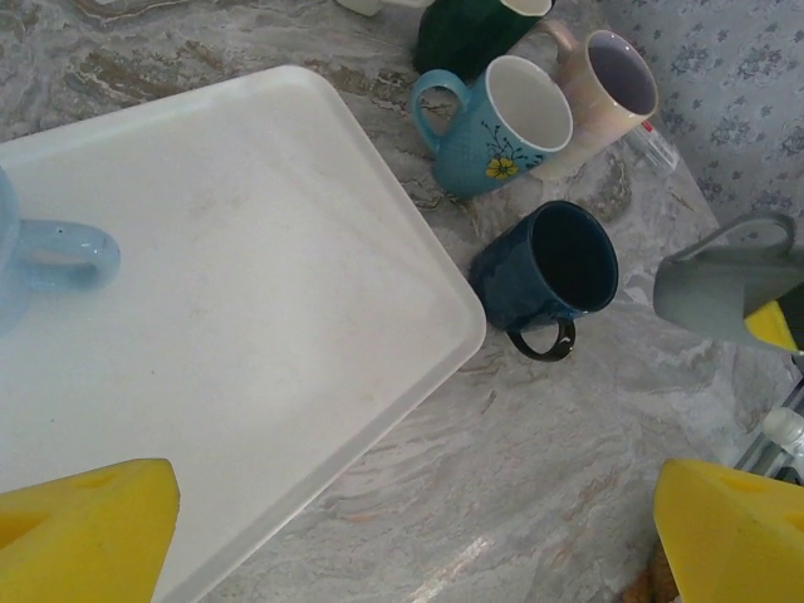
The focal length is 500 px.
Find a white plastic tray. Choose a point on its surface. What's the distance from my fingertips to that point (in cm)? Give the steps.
Where the fingertips would meet: at (415, 487), depth ≈ 9.3 cm
White plastic tray: at (251, 313), depth ≈ 32.5 cm
Forward = object depth − fingertip depth = 32.5 − 9.3 = 23.2 cm
Right of the fingertips ≈ -10.4 cm
Down from the fingertips ≈ -2.8 cm
Straight-line distance = √(forward² + right² + down²) = √(23.2² + (-10.4)² + (-2.8)²) = 25.6 cm
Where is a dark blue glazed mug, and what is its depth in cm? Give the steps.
Pixel: (560, 270)
Edges: (499, 328), (601, 226)
Apparent span = √((601 − 499)² + (328 − 226)²) = 144 px
Real span ≈ 11.4 cm
Depth = focal length × real span / apparent span = 500 × 11.4 / 144 = 39.6 cm
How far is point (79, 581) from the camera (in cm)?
6.8
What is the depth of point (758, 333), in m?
0.248
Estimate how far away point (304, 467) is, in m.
0.312
